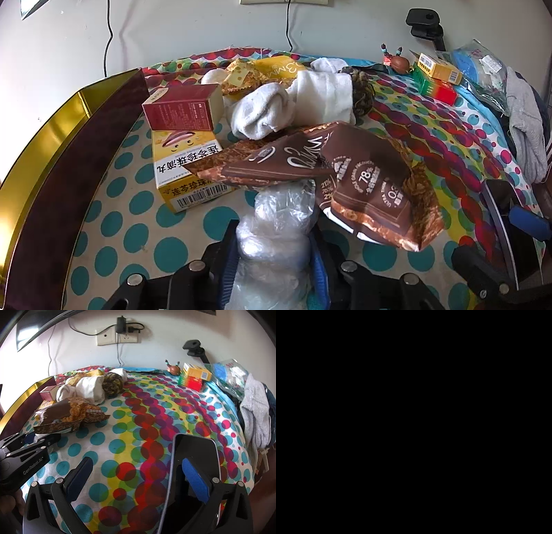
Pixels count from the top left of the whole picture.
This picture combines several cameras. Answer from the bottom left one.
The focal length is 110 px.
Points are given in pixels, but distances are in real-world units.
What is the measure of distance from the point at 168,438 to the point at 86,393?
0.556 ft

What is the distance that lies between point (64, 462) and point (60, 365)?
1.741 feet

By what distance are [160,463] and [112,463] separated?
0.060 meters

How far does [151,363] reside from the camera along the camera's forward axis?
38.6 centimetres

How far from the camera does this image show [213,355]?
29.9 centimetres

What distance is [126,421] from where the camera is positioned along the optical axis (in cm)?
17.8

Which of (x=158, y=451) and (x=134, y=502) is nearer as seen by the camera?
(x=134, y=502)

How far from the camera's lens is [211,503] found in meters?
0.039

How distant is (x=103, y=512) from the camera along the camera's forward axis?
0.084 m

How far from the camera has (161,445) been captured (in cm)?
14.6

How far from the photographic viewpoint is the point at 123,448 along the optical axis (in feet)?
0.467

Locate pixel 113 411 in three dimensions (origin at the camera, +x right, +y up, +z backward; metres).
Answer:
(-0.047, 0.030, -0.197)

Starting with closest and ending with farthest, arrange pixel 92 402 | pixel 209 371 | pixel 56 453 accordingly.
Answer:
pixel 56 453, pixel 92 402, pixel 209 371

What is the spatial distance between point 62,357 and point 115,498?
60.0cm

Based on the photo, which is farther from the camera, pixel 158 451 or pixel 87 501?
pixel 158 451

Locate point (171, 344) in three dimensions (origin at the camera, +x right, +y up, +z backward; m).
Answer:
(0.136, 0.330, -0.314)

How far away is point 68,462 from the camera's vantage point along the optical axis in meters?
0.123
